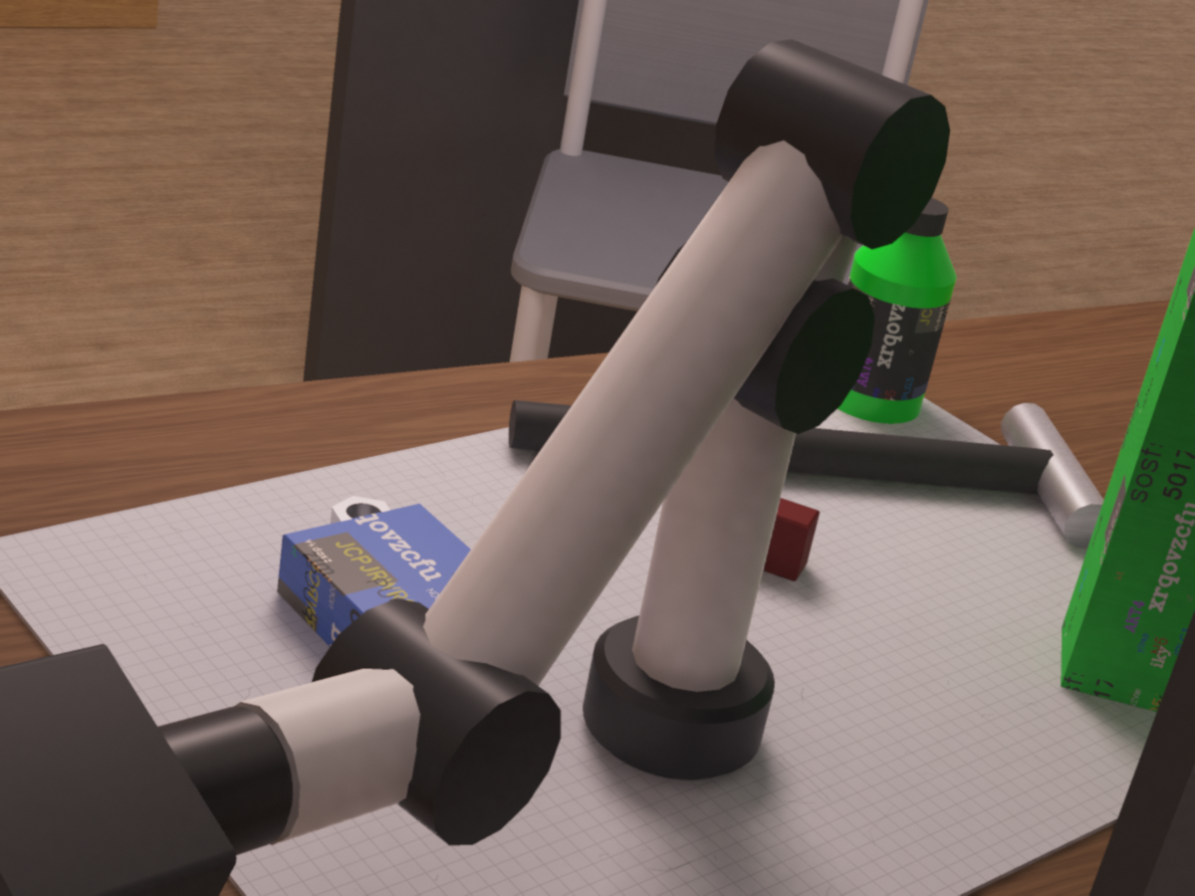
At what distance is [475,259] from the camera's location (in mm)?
2589

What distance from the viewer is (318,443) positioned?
0.95 meters

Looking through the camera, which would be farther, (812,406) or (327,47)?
(327,47)

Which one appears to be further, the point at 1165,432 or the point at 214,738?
the point at 1165,432

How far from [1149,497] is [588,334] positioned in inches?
77.13

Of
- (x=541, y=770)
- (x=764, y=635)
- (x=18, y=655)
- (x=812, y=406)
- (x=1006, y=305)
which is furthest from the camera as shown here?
(x=1006, y=305)

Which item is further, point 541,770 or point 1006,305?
point 1006,305

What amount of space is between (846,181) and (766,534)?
149mm

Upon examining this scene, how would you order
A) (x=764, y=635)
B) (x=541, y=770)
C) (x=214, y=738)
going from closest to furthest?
(x=214, y=738), (x=541, y=770), (x=764, y=635)

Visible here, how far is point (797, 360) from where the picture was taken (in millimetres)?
670

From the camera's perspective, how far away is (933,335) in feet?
3.47

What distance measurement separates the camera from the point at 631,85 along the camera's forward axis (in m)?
2.40

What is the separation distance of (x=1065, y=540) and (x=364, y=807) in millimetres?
514

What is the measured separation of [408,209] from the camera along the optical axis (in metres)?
2.50

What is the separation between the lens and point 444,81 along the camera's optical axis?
2.43 metres

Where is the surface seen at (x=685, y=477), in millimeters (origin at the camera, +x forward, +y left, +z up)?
(718, -33, -11)

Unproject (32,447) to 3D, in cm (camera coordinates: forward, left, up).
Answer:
(90.7, 26.9, 0.0)

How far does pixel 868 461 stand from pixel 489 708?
44.7 cm

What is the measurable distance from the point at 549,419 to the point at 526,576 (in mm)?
353

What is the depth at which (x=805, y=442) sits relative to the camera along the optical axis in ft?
3.24

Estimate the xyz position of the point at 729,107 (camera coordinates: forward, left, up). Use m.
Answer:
(0.677, -0.047, 0.121)

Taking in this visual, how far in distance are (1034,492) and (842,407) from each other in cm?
12.1

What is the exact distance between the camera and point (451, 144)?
248.2cm
